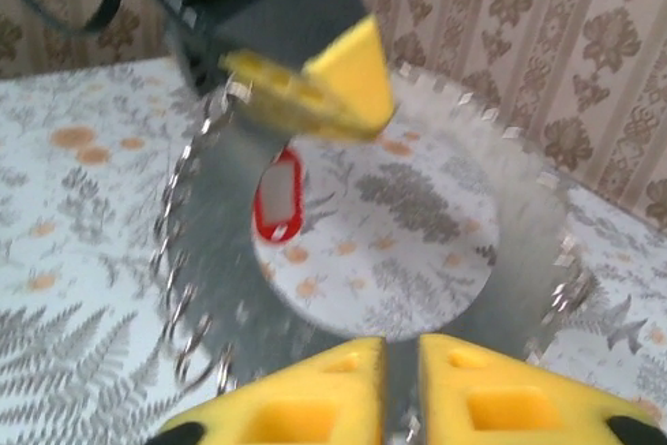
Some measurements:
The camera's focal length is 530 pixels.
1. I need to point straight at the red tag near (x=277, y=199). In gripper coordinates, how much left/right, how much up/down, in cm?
Move the gripper 4.7cm left and 3.3cm down.
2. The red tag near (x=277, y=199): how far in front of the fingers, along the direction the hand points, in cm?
Estimated 11.5cm.
